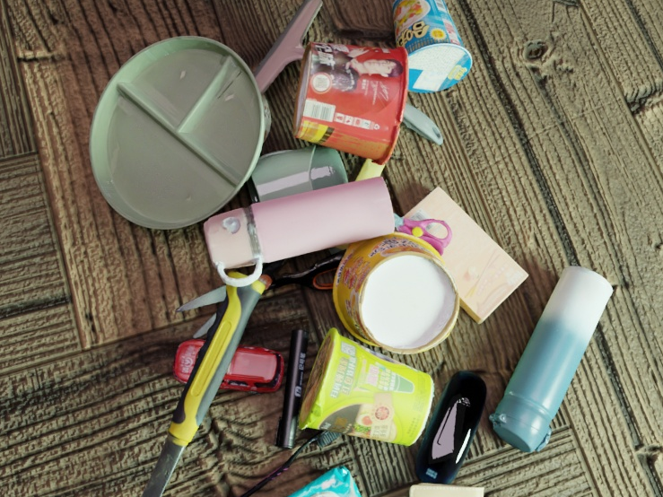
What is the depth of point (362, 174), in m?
1.000
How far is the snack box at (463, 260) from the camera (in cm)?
99.9
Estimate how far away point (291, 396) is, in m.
0.908
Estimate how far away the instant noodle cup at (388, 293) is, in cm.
90.4
